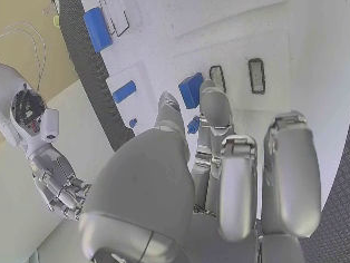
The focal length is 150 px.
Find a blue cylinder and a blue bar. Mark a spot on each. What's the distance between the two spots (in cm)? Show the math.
Blue cylinder: pixel (97, 30), depth ≈ 20.9 cm
Blue bar: pixel (125, 91), depth ≈ 21.5 cm
Gap in the image plane ≈ 10.1 cm
Depth gap = 21.5 − 20.9 = 0.6 cm
Distance = √(gap in the image plane² + depth gap²) = √(10.1² + 0.6²) = 10.1 cm
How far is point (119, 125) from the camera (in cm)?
42.6
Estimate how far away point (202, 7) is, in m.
0.107
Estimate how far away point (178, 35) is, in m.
0.137
